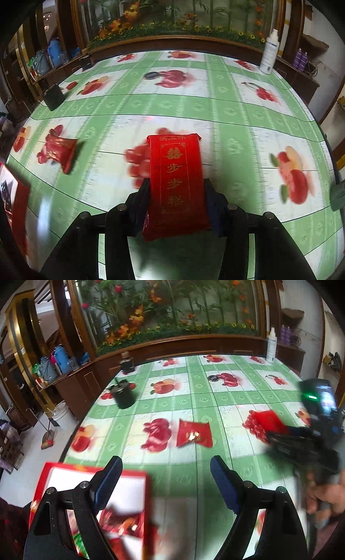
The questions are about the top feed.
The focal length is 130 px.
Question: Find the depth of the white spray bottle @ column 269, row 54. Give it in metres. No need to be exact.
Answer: 0.26

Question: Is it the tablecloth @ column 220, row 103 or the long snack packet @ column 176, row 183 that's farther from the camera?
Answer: tablecloth

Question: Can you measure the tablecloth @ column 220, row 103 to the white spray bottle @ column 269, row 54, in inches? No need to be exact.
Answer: 13

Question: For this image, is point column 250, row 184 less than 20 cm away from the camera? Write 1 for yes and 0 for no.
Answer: 1

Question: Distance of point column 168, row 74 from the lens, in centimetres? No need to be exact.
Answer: 26

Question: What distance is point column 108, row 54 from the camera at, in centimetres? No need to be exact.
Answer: 86

